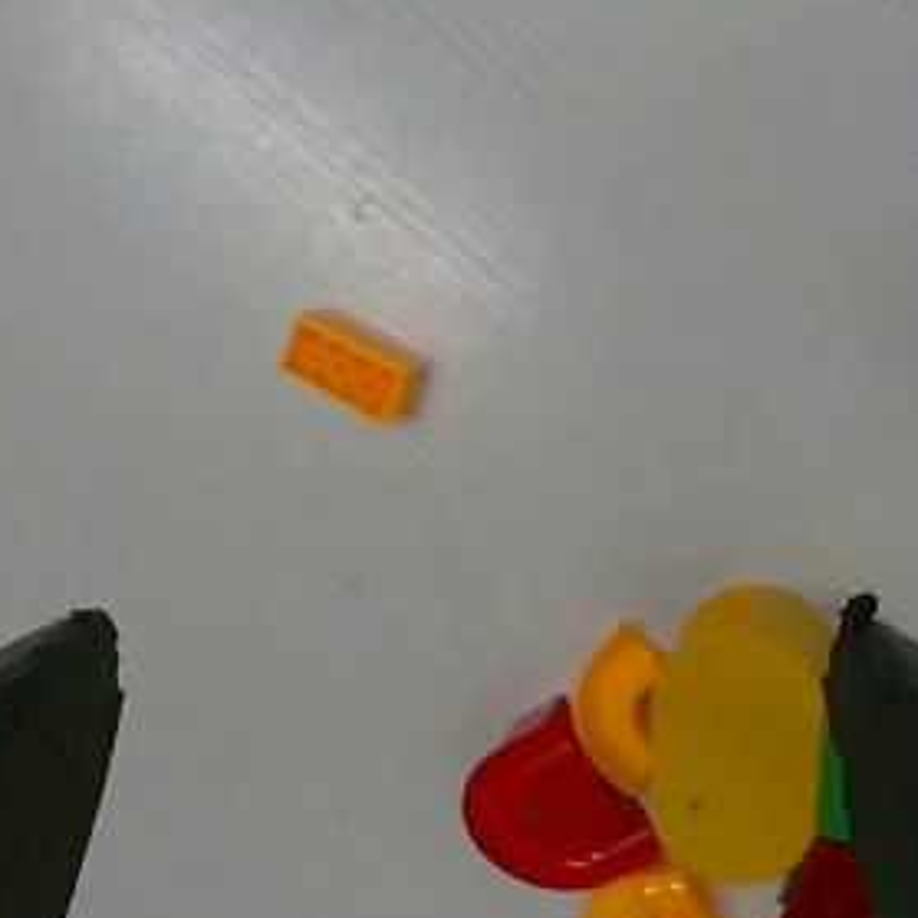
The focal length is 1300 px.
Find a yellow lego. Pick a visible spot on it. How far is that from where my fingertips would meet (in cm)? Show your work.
Where the fingertips would meet: pixel (466, 646), depth ≈ 14.9 cm
Yellow lego: pixel (343, 360), depth ≈ 32.2 cm
Forward = object depth − fingertip depth = 32.2 − 14.9 = 17.3 cm
Right of the fingertips ≈ -3.7 cm
Down from the fingertips ≈ -5.0 cm
Distance = √(forward² + right² + down²) = √(17.3² + (-3.7)² + (-5.0)²) = 18.4 cm
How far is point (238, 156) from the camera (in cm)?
32.6
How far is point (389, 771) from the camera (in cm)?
35.9
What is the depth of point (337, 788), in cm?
36.6
